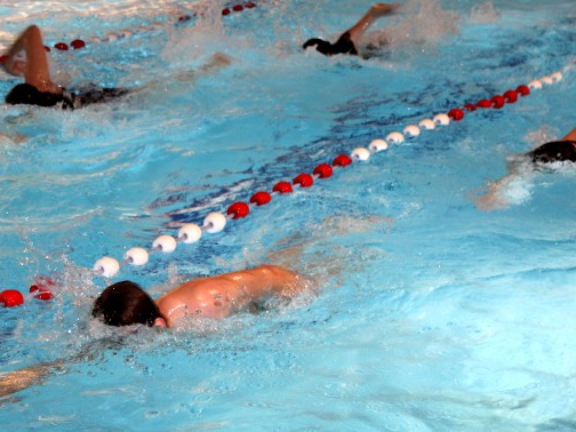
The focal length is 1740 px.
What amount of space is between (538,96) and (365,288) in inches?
235

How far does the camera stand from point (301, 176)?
10.2m

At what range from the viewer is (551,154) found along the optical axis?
9570 millimetres

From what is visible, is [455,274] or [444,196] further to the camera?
[444,196]

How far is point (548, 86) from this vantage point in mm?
13665

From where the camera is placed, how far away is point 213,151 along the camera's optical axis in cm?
1144

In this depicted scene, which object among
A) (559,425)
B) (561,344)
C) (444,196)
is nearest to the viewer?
(559,425)

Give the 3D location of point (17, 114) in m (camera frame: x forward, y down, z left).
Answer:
(12.06, -0.70, 1.88)

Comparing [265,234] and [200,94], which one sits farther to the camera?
[200,94]

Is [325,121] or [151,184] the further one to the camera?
[325,121]

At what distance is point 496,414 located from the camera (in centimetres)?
578

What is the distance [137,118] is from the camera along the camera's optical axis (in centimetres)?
1252

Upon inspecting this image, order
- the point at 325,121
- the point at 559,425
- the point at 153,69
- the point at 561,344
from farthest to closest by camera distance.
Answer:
the point at 153,69 > the point at 325,121 > the point at 561,344 > the point at 559,425

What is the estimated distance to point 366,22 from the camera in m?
15.6

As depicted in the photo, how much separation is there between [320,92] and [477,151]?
2.84 m

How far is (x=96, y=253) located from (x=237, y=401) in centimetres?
284

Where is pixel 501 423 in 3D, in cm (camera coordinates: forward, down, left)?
(566, 67, -69)

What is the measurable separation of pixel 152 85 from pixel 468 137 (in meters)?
2.87

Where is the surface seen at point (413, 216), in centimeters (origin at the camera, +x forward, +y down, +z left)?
(930, 0, -67)

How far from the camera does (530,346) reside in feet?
21.9

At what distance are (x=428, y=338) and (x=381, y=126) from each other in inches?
217

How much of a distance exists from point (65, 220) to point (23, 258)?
1.07 metres

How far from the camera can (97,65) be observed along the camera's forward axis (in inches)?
601
